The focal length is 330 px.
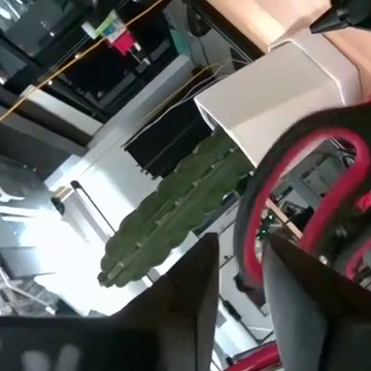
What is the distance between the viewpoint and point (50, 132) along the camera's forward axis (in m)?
4.449

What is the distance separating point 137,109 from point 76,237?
2.288 meters

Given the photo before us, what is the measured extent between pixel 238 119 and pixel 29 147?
172.19 inches

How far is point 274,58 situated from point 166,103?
4903 millimetres

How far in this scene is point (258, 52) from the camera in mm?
492

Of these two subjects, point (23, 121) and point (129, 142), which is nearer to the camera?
point (23, 121)

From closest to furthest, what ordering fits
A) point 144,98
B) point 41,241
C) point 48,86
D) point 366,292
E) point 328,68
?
point 366,292
point 328,68
point 41,241
point 48,86
point 144,98

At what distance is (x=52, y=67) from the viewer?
416.4 centimetres

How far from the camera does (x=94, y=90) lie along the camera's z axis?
4.993m

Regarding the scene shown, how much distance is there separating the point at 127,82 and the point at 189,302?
550.4 cm

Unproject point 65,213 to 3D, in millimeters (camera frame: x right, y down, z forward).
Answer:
(-1420, 338, 4069)

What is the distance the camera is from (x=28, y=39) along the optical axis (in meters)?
3.903

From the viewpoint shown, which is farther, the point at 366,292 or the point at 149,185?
the point at 149,185

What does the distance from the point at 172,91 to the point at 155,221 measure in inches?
196.59

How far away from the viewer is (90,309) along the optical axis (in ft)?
10.395

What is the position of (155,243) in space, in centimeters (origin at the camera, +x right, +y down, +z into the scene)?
(-3.4, 6.7, 38.7)

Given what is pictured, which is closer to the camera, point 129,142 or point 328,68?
point 328,68

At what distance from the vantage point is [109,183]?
479.8 centimetres

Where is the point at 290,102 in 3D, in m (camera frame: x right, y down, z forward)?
(0.103, -0.082, 0.322)

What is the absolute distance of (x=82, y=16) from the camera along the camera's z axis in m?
2.238

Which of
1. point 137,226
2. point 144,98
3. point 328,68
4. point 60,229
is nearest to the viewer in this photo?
point 328,68

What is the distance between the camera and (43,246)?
3395 millimetres

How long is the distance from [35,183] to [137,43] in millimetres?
2344
